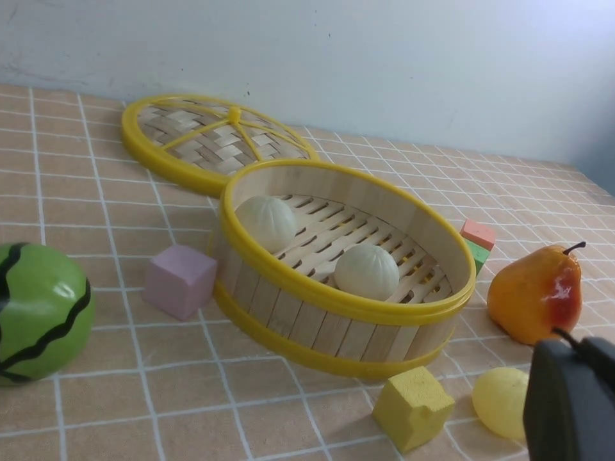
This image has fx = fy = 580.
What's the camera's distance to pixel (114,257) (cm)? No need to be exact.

46 cm

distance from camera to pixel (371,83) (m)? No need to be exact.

0.85 m

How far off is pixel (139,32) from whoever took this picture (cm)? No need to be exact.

70 cm

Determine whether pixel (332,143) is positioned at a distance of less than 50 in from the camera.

Yes

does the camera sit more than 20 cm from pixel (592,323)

Yes

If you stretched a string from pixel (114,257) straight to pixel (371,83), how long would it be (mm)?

519 mm

